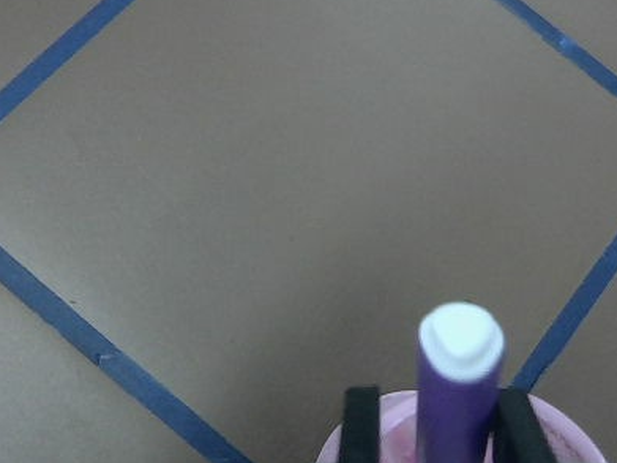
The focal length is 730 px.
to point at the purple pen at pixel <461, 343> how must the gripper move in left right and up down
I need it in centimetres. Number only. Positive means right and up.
[0.4, 2.4]
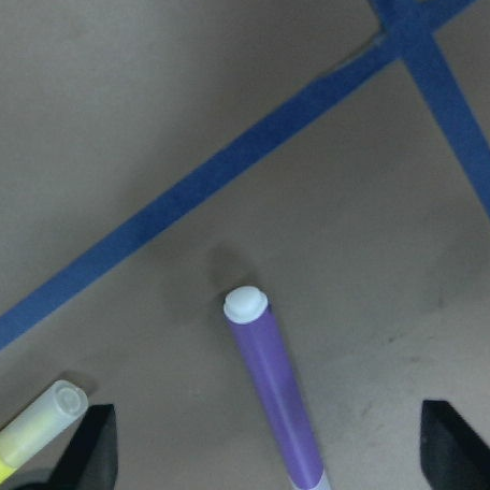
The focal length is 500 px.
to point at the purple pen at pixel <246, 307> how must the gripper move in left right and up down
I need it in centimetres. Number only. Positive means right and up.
[-0.6, 3.3]
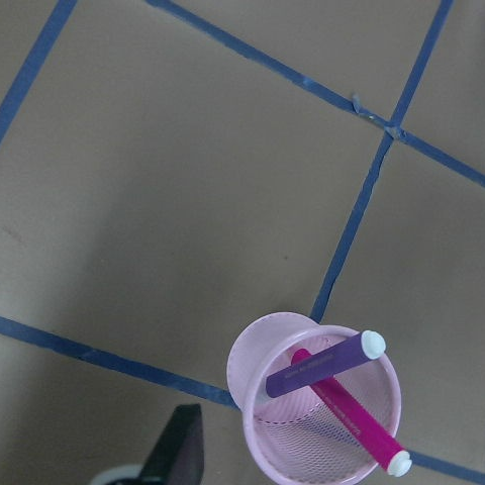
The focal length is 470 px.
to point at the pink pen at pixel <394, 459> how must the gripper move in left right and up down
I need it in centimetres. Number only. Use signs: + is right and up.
[3.3, -6.4]
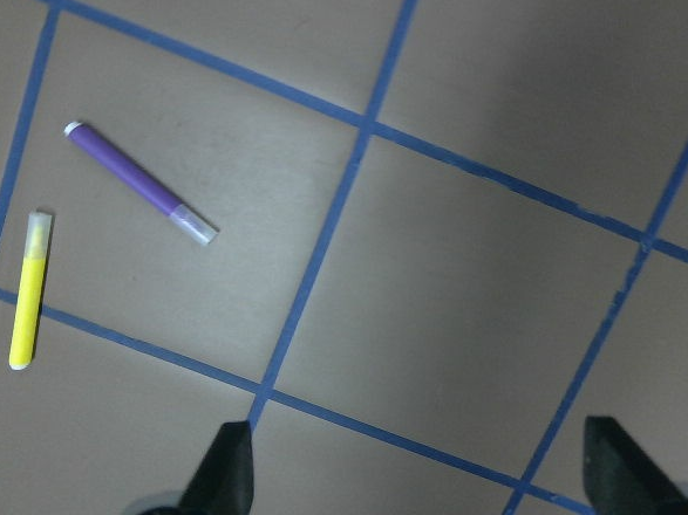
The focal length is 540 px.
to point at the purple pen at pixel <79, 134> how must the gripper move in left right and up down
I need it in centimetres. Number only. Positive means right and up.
[-23.3, 10.5]
